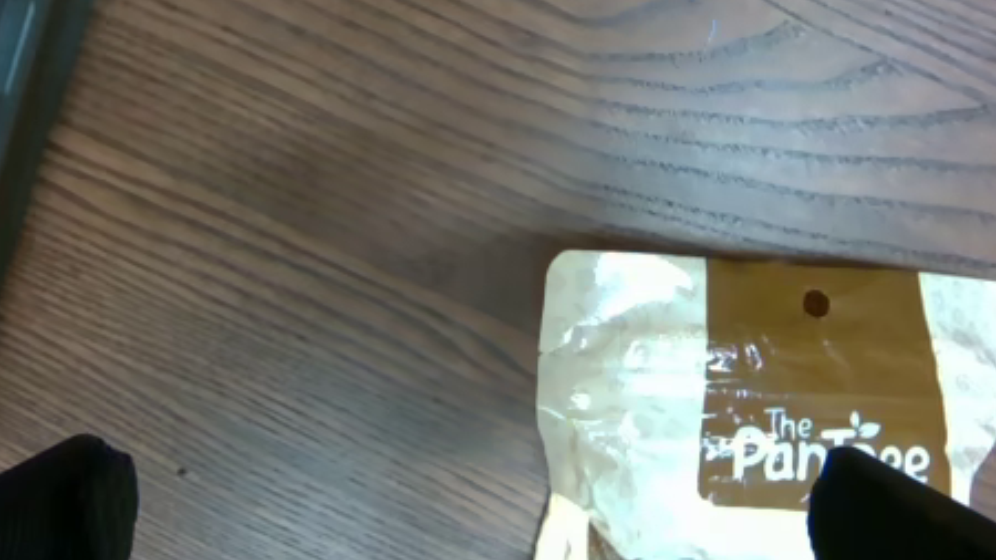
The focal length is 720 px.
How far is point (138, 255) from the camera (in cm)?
24.6
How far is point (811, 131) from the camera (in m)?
0.223
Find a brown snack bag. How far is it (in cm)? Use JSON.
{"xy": [729, 366], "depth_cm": 18.9}
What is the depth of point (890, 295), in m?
0.204
